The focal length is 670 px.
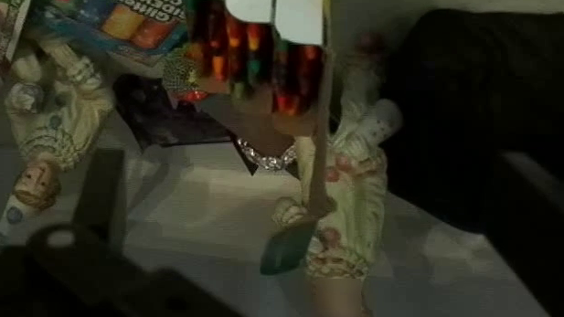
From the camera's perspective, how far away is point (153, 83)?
1.608 feet

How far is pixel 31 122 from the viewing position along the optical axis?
0.437 metres

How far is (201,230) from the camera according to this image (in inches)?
25.00

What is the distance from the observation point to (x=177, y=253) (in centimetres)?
62.5

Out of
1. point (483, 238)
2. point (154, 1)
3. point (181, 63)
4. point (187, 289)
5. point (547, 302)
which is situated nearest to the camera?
point (187, 289)

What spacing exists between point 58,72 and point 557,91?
30.9cm

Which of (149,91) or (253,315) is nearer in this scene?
(149,91)

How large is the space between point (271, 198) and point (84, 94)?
0.844 ft

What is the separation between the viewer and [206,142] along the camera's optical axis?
1.894 feet

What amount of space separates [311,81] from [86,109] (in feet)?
0.759

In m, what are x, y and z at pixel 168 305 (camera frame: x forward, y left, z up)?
(0.091, 0.015, -0.020)

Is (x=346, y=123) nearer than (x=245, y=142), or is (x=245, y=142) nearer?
(x=346, y=123)

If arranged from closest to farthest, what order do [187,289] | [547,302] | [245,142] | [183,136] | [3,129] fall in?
[187,289]
[547,302]
[245,142]
[183,136]
[3,129]

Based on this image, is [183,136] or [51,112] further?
[183,136]

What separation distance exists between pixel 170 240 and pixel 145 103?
0.168m

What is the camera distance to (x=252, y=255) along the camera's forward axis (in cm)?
63.7

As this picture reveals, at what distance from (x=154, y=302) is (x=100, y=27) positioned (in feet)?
1.077

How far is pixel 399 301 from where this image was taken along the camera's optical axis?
25.42 inches

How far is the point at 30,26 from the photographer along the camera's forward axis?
15.80 inches

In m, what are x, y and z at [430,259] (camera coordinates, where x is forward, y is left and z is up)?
(0.656, -0.133, -0.092)

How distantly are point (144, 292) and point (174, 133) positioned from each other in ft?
1.532

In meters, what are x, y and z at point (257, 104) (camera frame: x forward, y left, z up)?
(0.303, 0.011, 0.024)

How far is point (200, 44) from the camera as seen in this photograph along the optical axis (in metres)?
0.293
